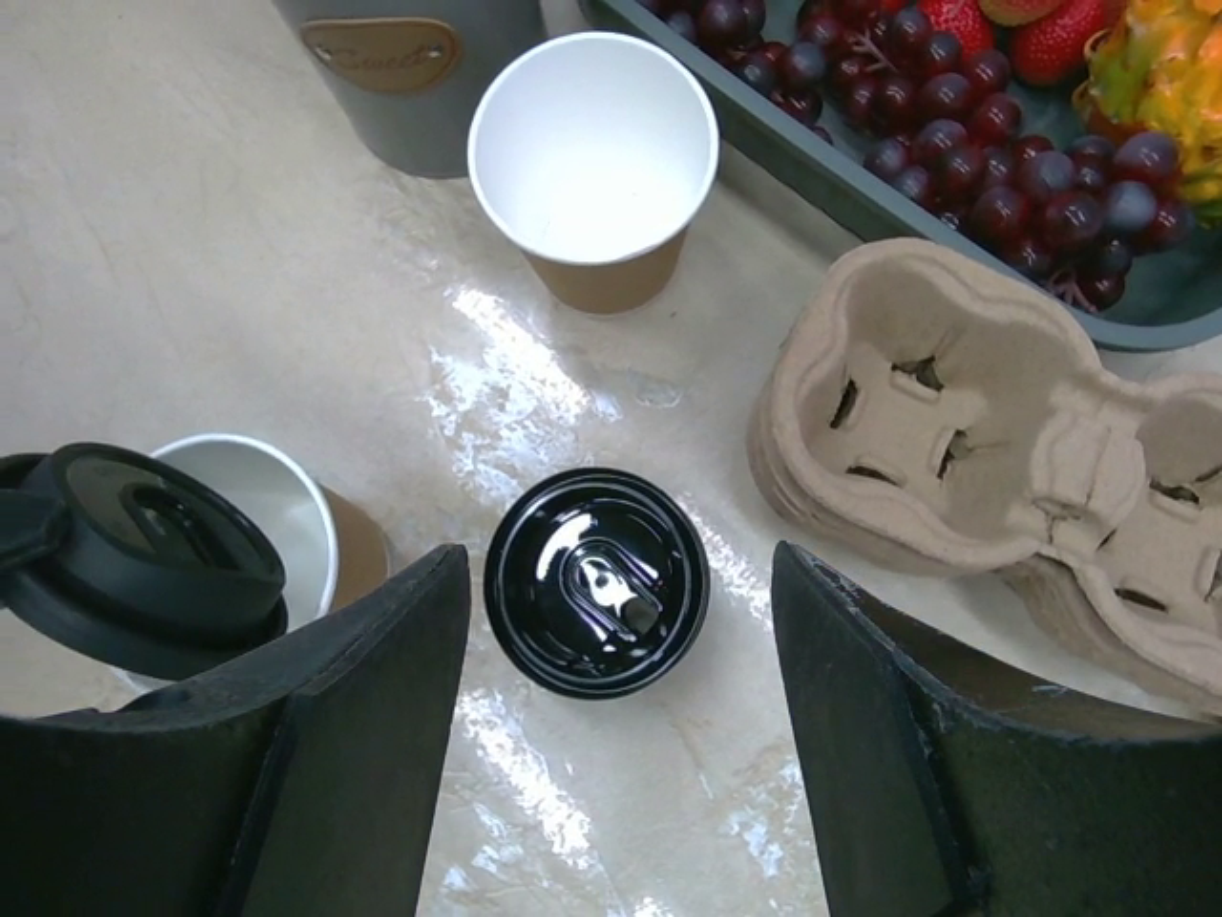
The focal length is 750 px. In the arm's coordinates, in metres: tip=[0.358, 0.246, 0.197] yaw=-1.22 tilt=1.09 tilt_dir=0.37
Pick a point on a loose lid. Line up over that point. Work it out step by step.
Loose lid: pixel (596, 581)
Spot straight below the gripper: (638, 594)
Offset right in the picture ≈ -0.017 m
Offset up in the picture ≈ 0.005 m
Picture right, in the arm's axes = (cos(yaw), sin(yaw)) = (cos(-1.22), sin(-1.22)) = (0.344, -0.939)
Picture up, in the arm's axes = (-sin(yaw), cos(yaw)) = (0.939, 0.344)
Move = offset right × picture right + offset up × picture up = -0.017 × (0.344, -0.939) + 0.005 × (0.939, 0.344) = (-0.001, 0.018) m
Target = tip + move = (0.358, 0.246) + (-0.001, 0.018) = (0.357, 0.264) m
Distance to move = √((-0.001)² + 0.018²) = 0.018 m
Lined up to begin with (within 0.02 m)? 0.018 < 0.02, so yes
